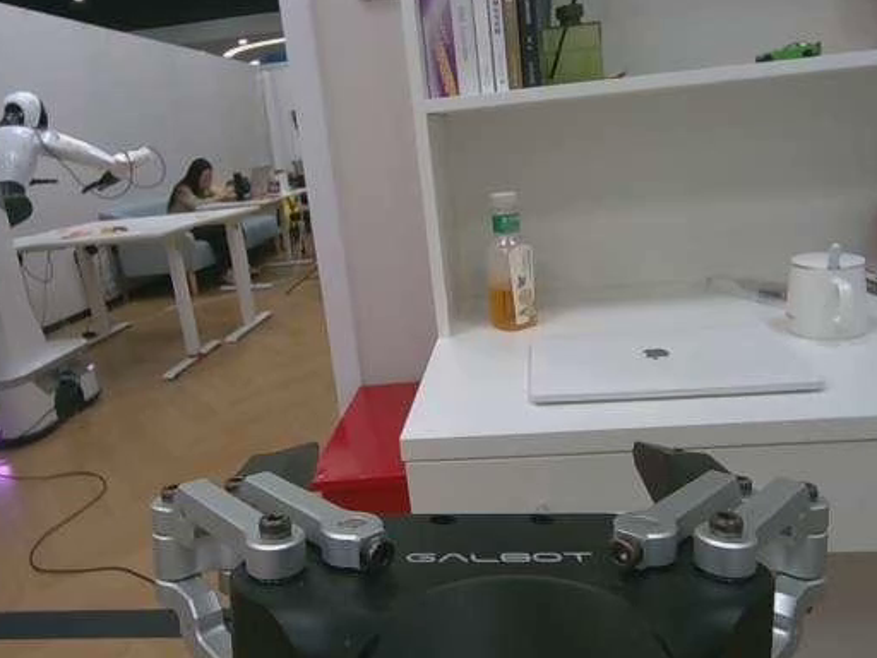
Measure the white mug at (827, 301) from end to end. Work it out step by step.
Physical span ≈ 10.8 cm
Edge pixels: (827, 252), (827, 338)
Span in the image = 338 - 252 = 86 px
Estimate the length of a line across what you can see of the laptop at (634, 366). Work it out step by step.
Physical span ≈ 31.0 cm
Edge pixels: (529, 371), (803, 360)
Span in the image = √((803 - 529)² + (371 - 360)²) = 274 px
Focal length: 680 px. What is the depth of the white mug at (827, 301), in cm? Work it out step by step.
Distance = focal length · physical span / span in the image = 680 · 10.8 / 86 = 85.4 cm
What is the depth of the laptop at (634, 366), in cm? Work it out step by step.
Distance = focal length · physical span / span in the image = 680 · 31.0 / 274 = 76.9 cm
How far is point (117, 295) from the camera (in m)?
5.28
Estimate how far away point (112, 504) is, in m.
2.19
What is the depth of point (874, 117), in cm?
108.7
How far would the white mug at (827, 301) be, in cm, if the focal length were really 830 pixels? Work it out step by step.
Distance = focal length · physical span / span in the image = 830 · 10.8 / 86 = 104.2 cm
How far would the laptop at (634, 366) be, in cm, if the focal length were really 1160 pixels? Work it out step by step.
Distance = focal length · physical span / span in the image = 1160 · 31.0 / 274 = 131.2 cm
